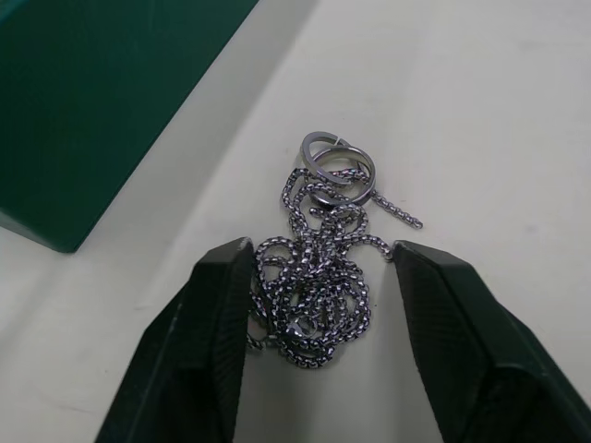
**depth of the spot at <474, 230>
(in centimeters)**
Roughly 10.9 cm

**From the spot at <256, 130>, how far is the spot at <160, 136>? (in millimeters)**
Roughly 34 mm

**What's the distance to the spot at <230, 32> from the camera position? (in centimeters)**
Roughly 14.9 cm

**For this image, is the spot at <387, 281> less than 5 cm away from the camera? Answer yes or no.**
No

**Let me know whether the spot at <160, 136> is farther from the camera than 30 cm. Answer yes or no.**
No

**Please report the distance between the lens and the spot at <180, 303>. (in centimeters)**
Roughly 6.7 cm

